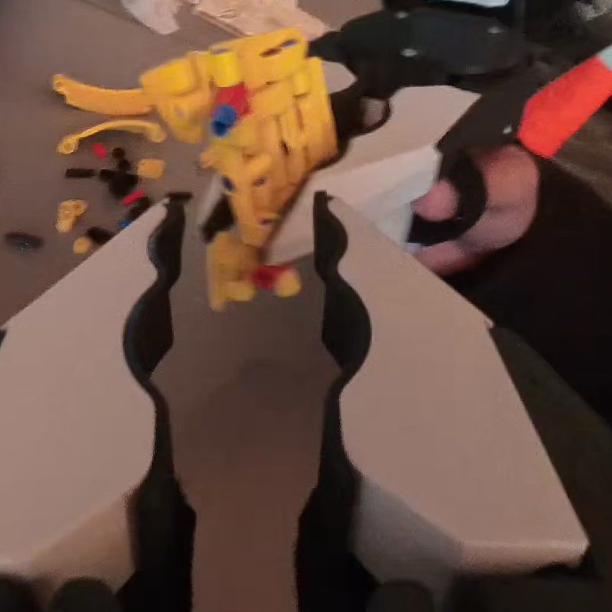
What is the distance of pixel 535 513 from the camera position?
0.072 metres

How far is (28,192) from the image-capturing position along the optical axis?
32.6 cm

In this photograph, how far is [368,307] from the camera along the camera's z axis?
10.0 centimetres

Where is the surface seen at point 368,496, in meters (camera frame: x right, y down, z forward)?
(0.006, 0.021, 0.073)

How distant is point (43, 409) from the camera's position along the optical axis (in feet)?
0.257

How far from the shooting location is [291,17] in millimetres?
605

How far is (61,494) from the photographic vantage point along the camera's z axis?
0.226 ft

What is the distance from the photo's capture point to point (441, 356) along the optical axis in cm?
9.2

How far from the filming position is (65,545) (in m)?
0.065

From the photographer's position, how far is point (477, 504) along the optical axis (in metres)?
0.072
